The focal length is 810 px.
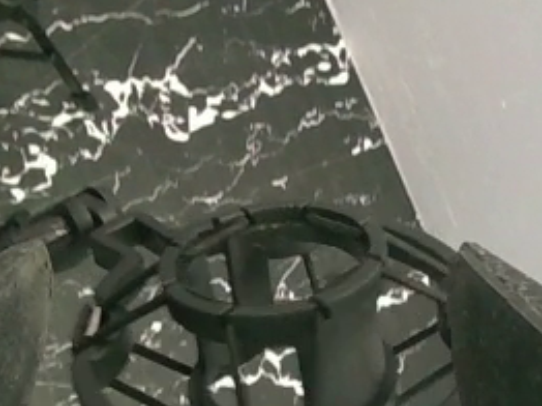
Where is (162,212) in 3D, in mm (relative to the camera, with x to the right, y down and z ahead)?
(-80, 6, 596)

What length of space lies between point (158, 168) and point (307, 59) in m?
0.191

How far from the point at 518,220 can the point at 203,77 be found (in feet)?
0.929

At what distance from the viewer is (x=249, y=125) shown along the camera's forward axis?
660 mm

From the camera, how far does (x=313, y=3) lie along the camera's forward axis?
73.6cm

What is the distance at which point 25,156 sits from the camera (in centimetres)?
54.6

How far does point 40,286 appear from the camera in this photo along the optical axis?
5.73 inches

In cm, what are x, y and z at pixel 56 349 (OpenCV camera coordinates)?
(-13.8, 9.4, 52.7)

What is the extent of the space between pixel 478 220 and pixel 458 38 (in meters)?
0.157

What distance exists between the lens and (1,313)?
12.2 centimetres

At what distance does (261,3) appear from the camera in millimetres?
701

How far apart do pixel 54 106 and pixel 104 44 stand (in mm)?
67

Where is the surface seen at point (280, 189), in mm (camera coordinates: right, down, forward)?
(7, -12, 661)

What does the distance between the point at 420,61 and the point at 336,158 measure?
11.1 cm

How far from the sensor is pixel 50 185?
0.552 metres

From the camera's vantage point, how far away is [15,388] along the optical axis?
0.131 m

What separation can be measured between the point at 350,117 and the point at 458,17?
0.129 metres

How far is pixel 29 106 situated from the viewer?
55.7 centimetres
